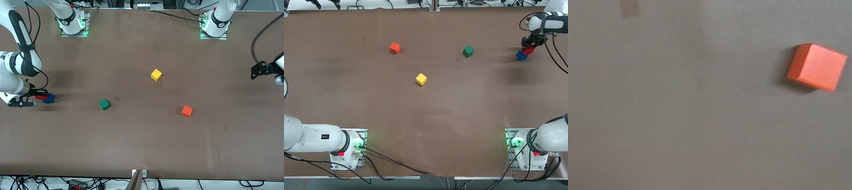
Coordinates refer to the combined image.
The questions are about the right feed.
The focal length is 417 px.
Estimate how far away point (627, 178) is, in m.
0.580
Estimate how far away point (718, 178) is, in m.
0.582
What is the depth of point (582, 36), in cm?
55.8
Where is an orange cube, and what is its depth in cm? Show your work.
Location: (818, 68)
Endpoints: (791, 59), (840, 75)
Size in pixels = sqrt((840 - 791)^2 + (75 - 59)^2) = 52 px
Physical size: about 6.4 cm
Distance = focal length * physical size / size in pixels = 417 * 6.4 / 52 = 51.3 cm
